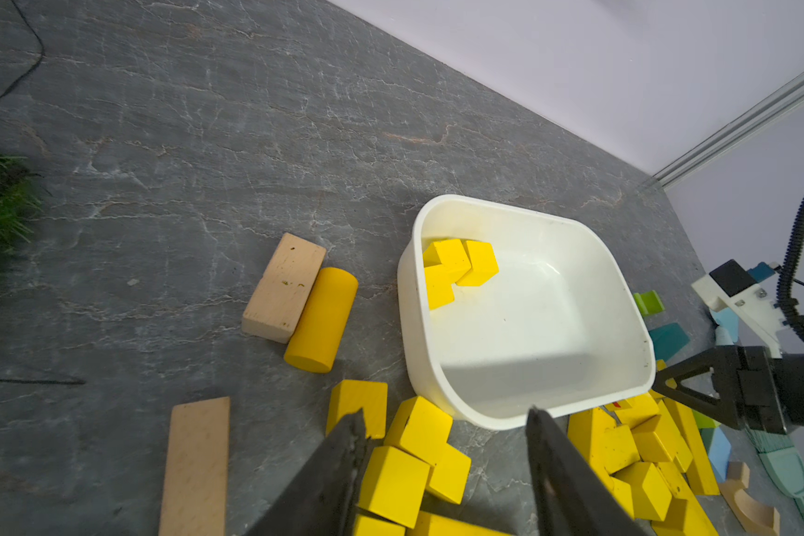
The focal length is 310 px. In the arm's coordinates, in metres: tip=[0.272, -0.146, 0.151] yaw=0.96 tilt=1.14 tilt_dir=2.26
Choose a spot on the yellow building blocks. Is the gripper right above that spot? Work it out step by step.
Yellow building blocks: pixel (393, 486)
Going straight down, the gripper lands at: (326, 456)
Offset right in the picture: about 0.033 m
Offset up in the picture: about -0.014 m
Picture right, in the arm's axes = (cos(yaw), sin(yaw)) = (cos(0.96), sin(0.96)) = (0.574, 0.819)
Picture up, in the arm's axes = (-sin(yaw), cos(yaw)) = (-0.819, 0.574)
Move = offset right * picture right + offset up * picture up = 0.033 * (0.574, 0.819) + (-0.014) * (-0.819, 0.574) = (0.030, 0.019) m
Goal = tip + move = (0.272, -0.146) + (0.030, 0.019) = (0.302, -0.127) m
Distance to move = sqrt(0.030^2 + 0.019^2) = 0.036 m
Lined up (within 0.02 m)? 0.036 >= 0.02, so no
